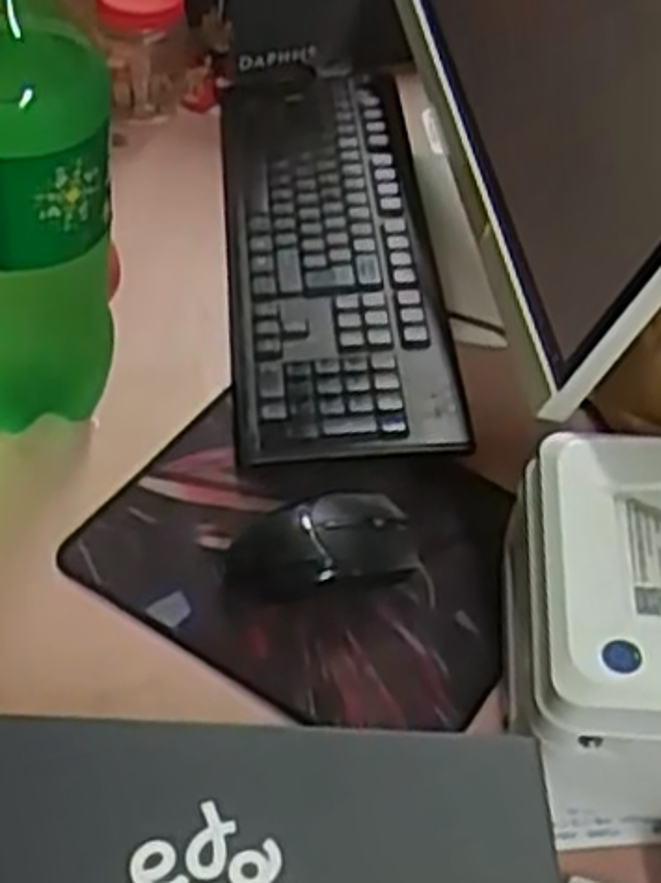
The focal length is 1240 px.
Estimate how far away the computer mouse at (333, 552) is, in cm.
75.5
